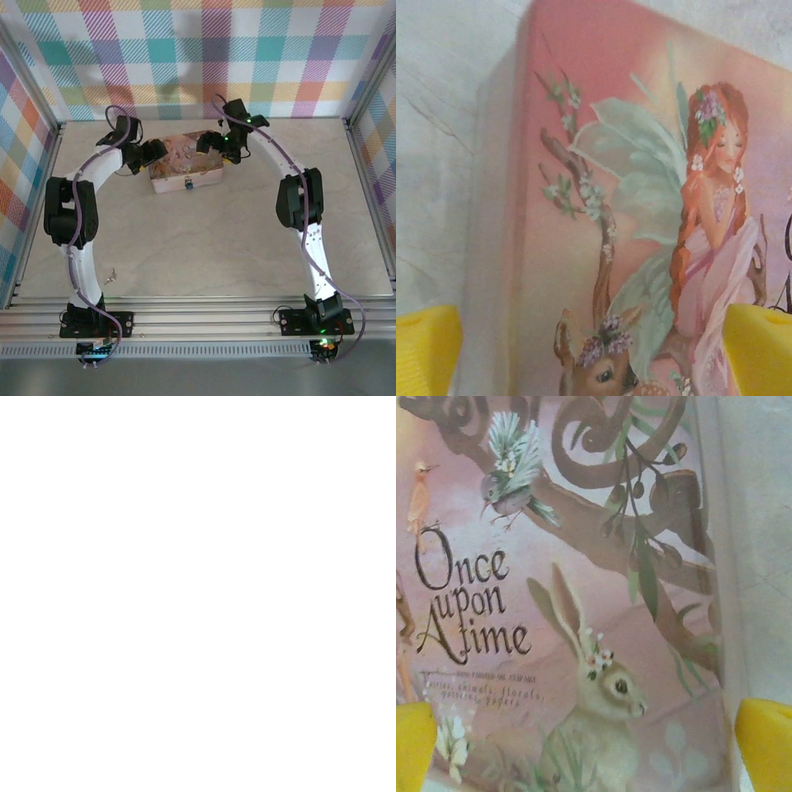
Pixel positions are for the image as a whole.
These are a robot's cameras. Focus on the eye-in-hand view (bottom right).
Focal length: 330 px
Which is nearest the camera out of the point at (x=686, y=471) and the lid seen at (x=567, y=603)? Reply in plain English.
It looks like the point at (x=686, y=471) is nearer.
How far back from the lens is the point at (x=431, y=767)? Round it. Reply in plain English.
Maybe 16 centimetres.
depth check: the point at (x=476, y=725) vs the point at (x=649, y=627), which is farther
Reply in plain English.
The point at (x=476, y=725), it's more distant.
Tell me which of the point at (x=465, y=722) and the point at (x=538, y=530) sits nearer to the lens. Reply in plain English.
That would be the point at (x=538, y=530).
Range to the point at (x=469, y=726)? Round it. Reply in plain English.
I'd estimate 14 centimetres.
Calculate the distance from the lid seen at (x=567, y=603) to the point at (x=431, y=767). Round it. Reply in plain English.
Around 13 centimetres.
